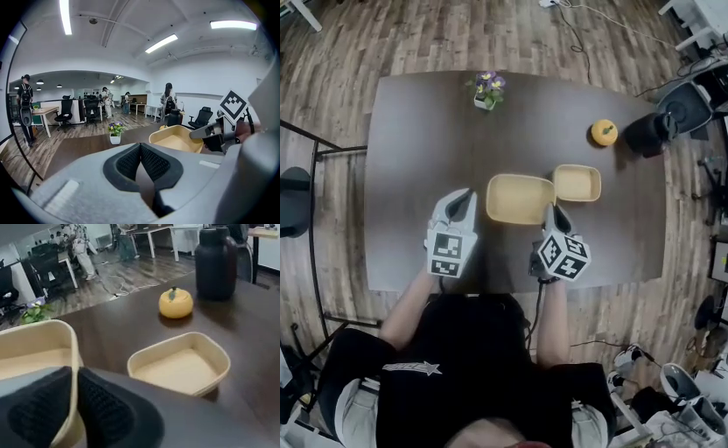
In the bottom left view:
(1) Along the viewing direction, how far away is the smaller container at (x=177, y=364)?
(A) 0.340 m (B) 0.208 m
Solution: A
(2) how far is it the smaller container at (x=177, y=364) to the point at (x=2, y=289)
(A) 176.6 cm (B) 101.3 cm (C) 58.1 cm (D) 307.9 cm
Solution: D
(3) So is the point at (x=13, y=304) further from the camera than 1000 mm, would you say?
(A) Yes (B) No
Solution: A
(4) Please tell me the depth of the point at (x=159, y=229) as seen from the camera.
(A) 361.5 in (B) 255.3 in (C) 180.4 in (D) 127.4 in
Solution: D
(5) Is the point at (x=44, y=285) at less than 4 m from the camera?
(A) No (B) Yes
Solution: B
